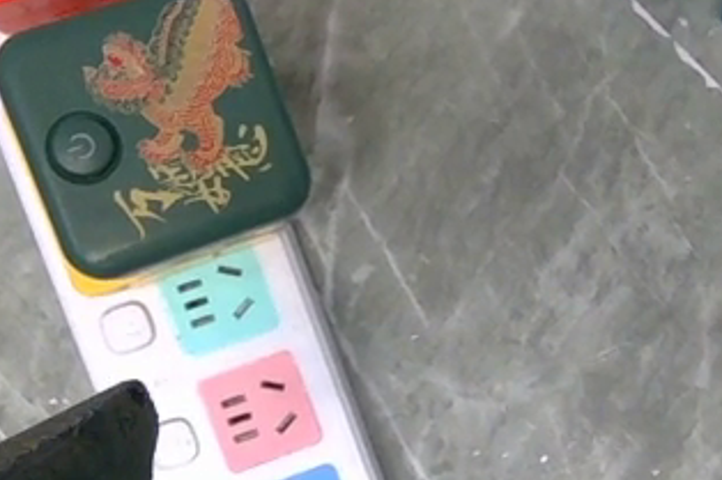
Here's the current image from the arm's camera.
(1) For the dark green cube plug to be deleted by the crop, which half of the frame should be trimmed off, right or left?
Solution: left
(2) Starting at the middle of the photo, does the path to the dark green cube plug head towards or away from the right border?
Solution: away from
